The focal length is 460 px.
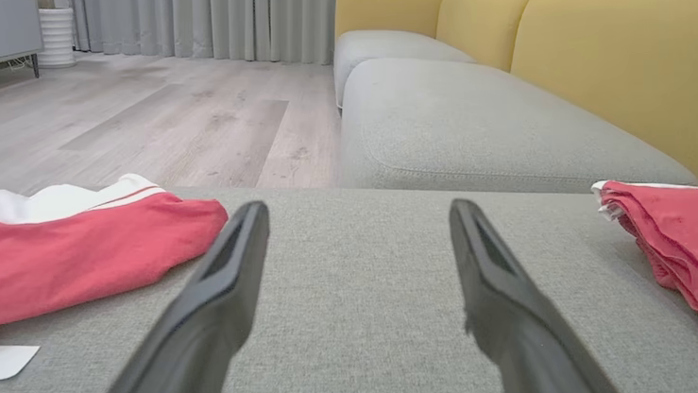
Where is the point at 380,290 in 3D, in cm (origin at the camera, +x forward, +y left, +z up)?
(31.5, -2.2, -6.3)

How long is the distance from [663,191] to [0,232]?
0.47m

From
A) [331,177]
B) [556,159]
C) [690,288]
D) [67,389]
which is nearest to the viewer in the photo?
[67,389]

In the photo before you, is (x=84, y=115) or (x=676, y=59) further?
(x=84, y=115)

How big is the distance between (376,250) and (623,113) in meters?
0.91

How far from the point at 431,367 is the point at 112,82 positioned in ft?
9.39

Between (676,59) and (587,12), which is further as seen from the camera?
(587,12)

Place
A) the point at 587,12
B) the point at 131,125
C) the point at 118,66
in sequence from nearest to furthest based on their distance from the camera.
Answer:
the point at 587,12 < the point at 131,125 < the point at 118,66

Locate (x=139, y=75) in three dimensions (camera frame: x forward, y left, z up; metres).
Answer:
(2.888, 1.318, 0.766)

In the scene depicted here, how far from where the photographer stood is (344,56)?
6.730 feet

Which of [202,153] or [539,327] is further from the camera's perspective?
[202,153]

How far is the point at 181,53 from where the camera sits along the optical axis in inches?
142.84

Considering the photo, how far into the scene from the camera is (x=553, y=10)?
138.3 cm

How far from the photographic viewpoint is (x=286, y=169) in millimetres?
1554

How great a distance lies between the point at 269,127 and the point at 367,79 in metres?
0.82

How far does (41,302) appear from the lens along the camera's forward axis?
0.27 metres

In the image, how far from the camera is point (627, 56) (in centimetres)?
101.2

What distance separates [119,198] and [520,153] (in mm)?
580

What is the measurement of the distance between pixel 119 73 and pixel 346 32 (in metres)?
1.46

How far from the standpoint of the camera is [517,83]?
131.1 centimetres

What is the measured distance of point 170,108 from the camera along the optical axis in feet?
7.13

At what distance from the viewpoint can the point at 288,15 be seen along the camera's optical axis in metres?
3.55

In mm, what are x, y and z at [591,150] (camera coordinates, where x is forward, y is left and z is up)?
(738, -395, 75)
